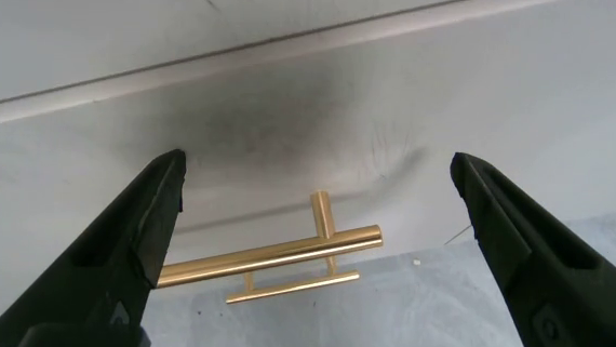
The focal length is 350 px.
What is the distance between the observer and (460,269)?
0.600m

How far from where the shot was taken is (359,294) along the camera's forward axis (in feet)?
1.929

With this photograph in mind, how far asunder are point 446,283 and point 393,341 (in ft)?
0.420

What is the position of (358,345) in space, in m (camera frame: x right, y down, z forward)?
(0.078, 0.270, 0.561)

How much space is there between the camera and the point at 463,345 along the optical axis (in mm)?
561

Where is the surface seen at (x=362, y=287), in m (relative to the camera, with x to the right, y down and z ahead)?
(0.089, 0.187, 0.590)

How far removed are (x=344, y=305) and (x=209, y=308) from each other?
0.223m

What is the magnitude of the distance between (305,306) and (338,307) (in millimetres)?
54

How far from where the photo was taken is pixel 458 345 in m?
0.561

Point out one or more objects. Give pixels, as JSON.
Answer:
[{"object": "gold handle", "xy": [273, 259]}]

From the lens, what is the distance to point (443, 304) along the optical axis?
0.584m

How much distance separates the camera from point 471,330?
56.9cm

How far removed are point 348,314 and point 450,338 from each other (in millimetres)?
162

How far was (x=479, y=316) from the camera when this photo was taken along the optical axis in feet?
1.887

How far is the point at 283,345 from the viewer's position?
558 mm
